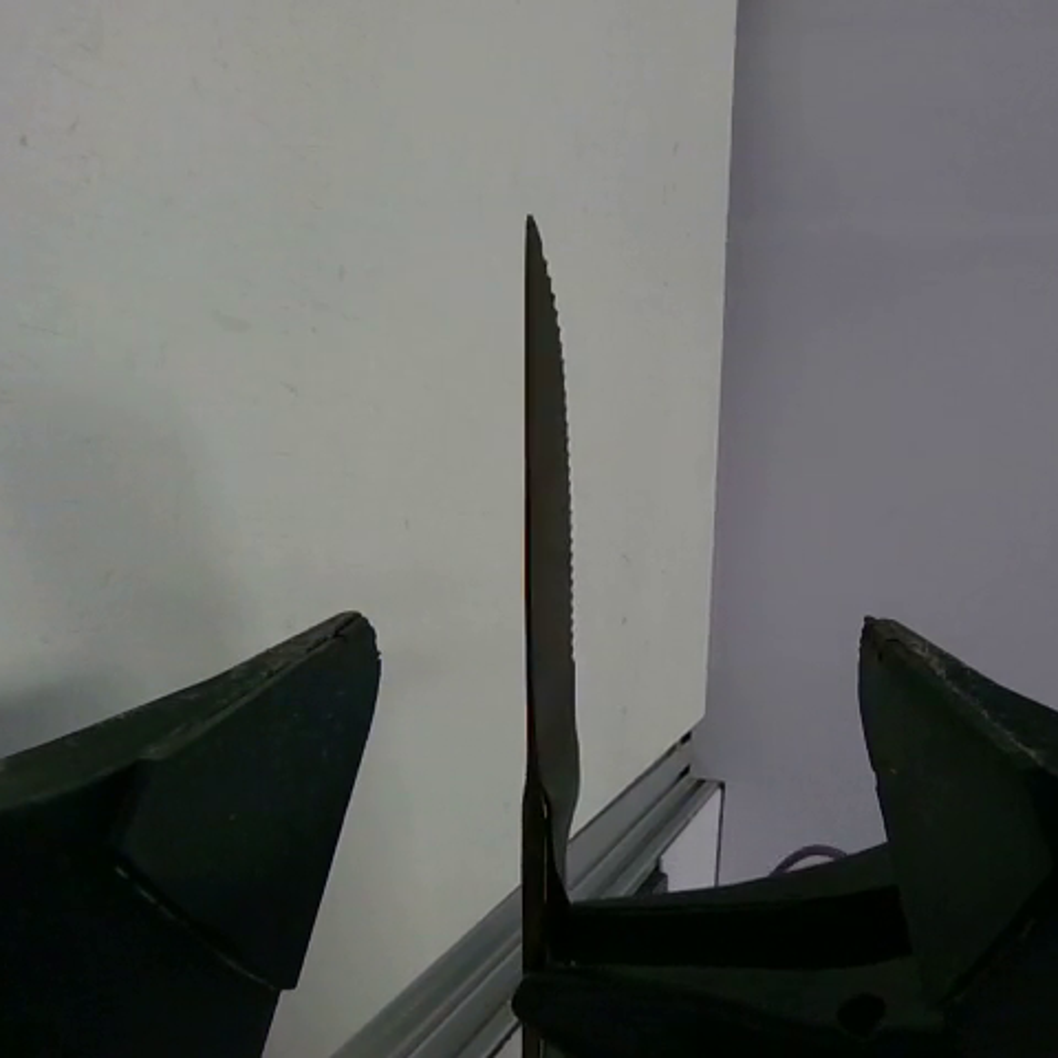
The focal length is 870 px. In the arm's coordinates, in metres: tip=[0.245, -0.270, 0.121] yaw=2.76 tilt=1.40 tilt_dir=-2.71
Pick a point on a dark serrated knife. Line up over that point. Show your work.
Dark serrated knife: pixel (541, 876)
Spot straight below the gripper: (105, 606)
Gap right in the image ~ 0.019 m
Gap up in the image ~ -0.055 m
Image right, in the arm's axes = (cos(yaw), sin(yaw)) = (cos(2.76), sin(2.76)) = (-0.928, 0.372)
Image up, in the arm's axes = (-sin(yaw), cos(yaw)) = (-0.372, -0.928)
Move = gap right * image right + gap up * image up = 0.019 * (-0.928, 0.372) + (-0.055) * (-0.372, -0.928) = (0.003, 0.058) m
Goal = tip + move = (0.245, -0.270) + (0.003, 0.058) = (0.248, -0.212) m
Length of the move = sqrt(0.003**2 + 0.058**2) = 0.058 m
Lined up to begin with (within 0.02 m)? 0.058 >= 0.02, so no
